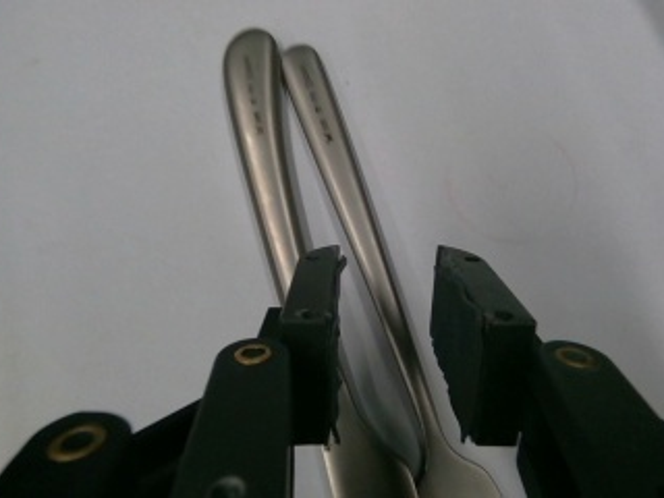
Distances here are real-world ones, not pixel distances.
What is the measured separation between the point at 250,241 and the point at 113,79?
0.249 ft

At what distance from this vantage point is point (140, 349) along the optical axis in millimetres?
130

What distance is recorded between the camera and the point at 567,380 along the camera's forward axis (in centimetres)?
6.0

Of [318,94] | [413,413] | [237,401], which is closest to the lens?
[237,401]

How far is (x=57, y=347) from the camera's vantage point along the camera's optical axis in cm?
13.1

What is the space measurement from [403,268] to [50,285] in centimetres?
10.5

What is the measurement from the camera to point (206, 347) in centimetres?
12.9

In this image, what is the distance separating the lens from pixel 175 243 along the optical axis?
13.7 cm

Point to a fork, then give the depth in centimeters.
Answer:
[260,156], 13.9 centimeters

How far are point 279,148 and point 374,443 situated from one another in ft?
0.294

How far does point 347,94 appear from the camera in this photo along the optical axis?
5.78 inches

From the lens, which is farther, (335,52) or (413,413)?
(335,52)

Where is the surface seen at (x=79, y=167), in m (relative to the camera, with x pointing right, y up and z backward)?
(-0.081, 0.026, -0.145)

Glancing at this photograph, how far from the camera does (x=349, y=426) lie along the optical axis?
119 millimetres

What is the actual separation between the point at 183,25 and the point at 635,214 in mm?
159

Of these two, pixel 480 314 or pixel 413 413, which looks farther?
pixel 413 413

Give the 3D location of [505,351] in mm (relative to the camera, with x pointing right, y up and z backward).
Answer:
(27, -16, -69)

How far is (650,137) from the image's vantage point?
0.449 ft
